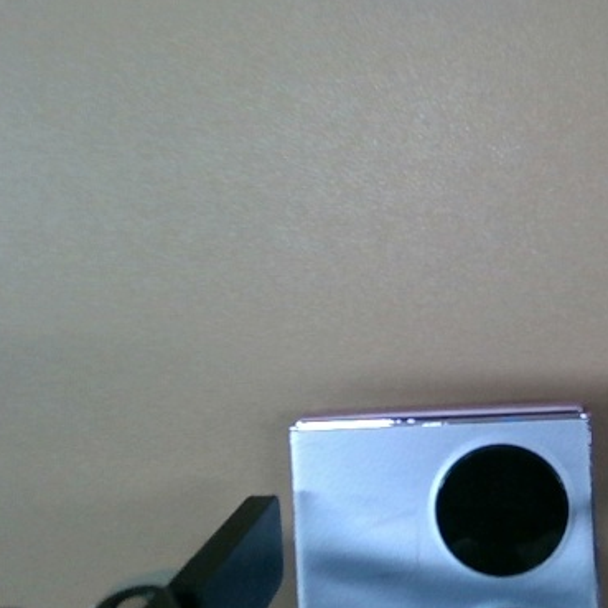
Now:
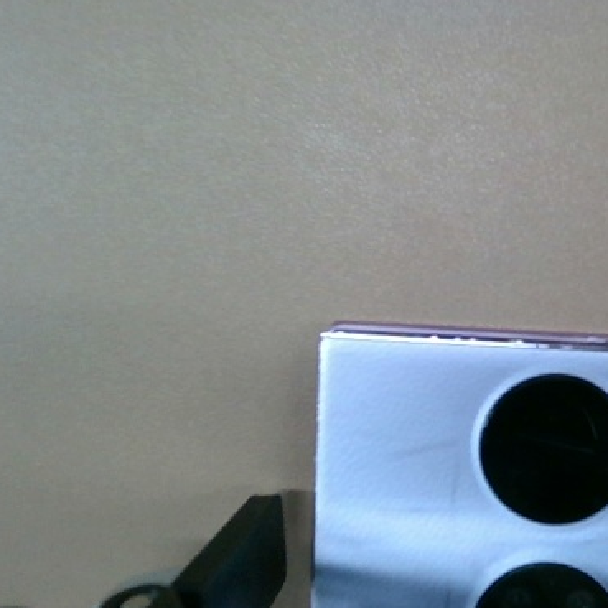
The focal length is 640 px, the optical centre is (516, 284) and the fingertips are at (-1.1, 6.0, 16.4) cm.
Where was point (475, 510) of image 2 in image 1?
[437, 570]
